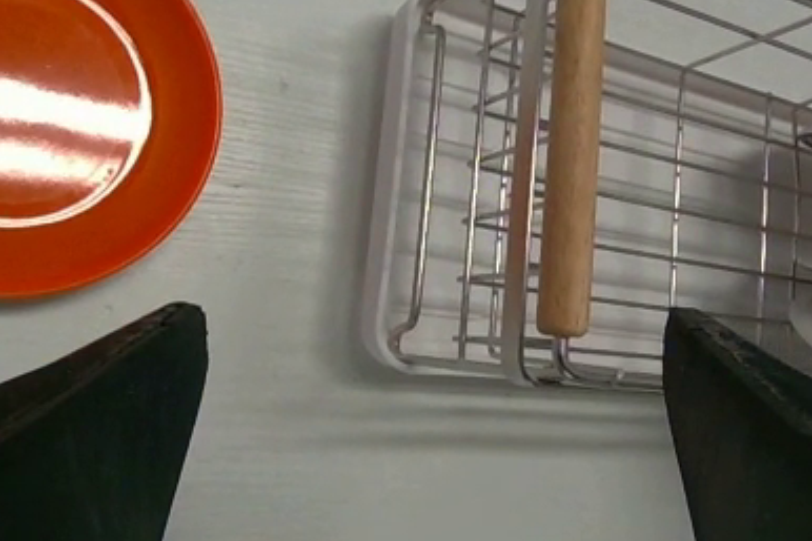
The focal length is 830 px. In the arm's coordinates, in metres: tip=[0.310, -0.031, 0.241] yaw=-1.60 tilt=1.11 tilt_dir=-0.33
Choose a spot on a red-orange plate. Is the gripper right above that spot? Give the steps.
Red-orange plate: at (3, 87)
Spot straight below the gripper: (169, 337)
Error right in the image: about -0.070 m
Error up in the image: about 0.095 m
Image right, in the arm's axes = (cos(yaw), sin(yaw)) = (cos(-1.60), sin(-1.60)) = (-0.029, -1.000)
Image up, in the arm's axes = (-sin(yaw), cos(yaw)) = (1.000, -0.029)
Move = error right * image right + error up * image up = -0.070 * (-0.029, -1.000) + 0.095 * (1.000, -0.029) = (0.097, 0.067) m
New position = tip + move = (0.310, -0.031) + (0.097, 0.067) = (0.407, 0.036) m
Length of the move = sqrt(0.097^2 + 0.067^2) = 0.118 m
Lined up (within 0.02 m)? 0.118 >= 0.02, so no
